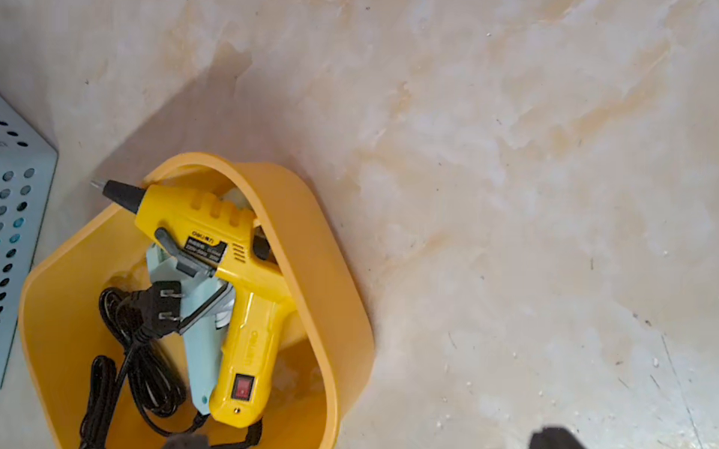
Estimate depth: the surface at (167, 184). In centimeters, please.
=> 27.4 centimeters
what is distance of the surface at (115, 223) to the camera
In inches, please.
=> 12.1 inches
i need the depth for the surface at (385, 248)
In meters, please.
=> 0.288 meters
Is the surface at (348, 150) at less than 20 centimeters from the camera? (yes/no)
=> No
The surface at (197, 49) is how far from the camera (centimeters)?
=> 33.0 centimeters
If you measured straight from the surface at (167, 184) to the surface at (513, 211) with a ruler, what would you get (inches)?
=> 7.2 inches
